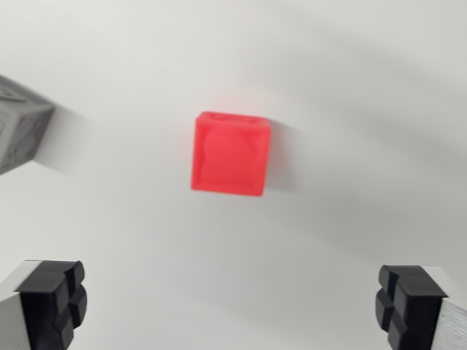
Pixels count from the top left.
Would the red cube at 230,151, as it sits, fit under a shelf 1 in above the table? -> No.
